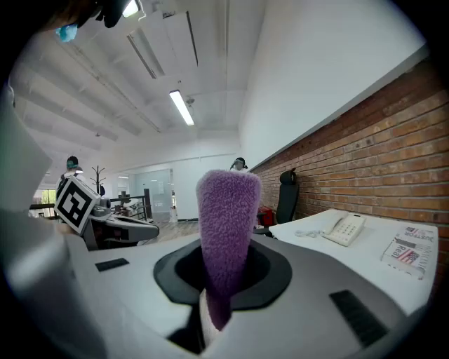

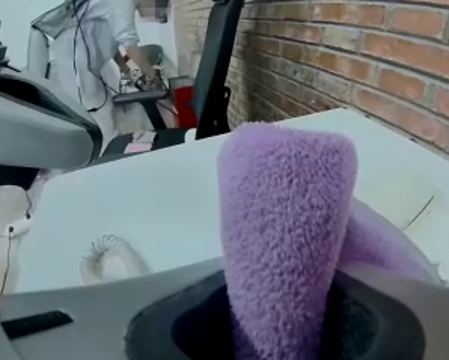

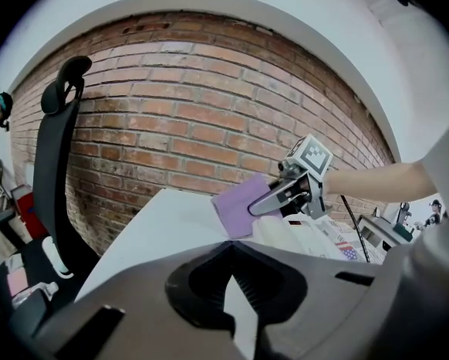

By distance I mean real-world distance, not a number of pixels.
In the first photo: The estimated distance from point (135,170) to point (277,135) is five hundred seven centimetres.
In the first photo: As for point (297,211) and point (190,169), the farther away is point (190,169).
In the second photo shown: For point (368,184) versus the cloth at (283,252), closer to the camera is the cloth at (283,252).
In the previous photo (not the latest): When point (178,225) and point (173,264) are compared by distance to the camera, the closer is point (173,264).
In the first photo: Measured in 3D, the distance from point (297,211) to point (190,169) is three hundred thirty-one centimetres.
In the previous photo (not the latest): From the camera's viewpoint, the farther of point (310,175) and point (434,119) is point (434,119).
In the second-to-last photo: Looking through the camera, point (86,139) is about thirteen centimetres away.
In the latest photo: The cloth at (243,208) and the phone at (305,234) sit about sixteen centimetres from each other.
